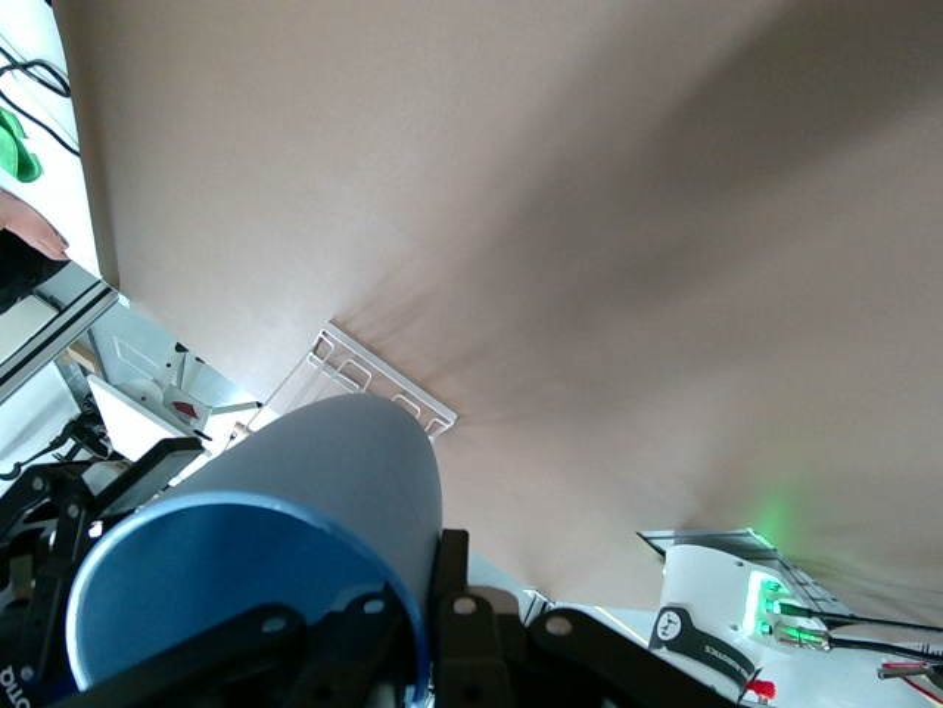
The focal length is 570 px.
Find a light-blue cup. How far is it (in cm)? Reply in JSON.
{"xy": [318, 512], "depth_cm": 10.9}
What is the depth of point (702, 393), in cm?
53.3
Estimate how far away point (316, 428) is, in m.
0.145
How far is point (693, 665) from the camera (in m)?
0.637
